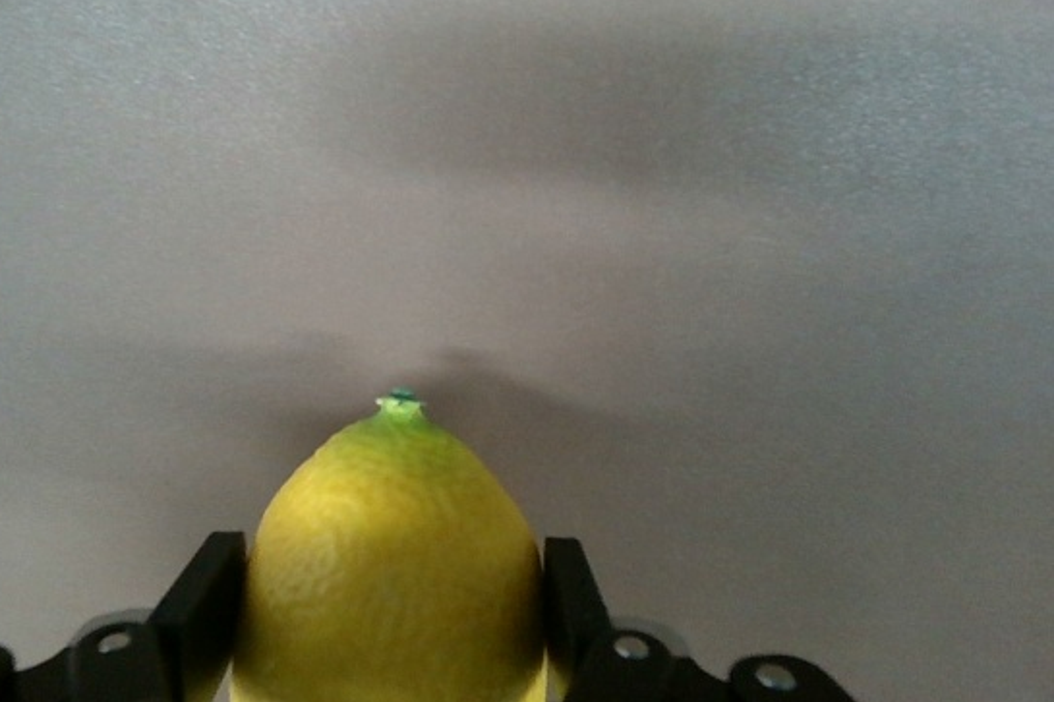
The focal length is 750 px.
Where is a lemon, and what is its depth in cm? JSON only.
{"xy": [389, 592], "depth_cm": 12.8}
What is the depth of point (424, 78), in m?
0.167
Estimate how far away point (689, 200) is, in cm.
17.2
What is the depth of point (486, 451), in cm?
19.3
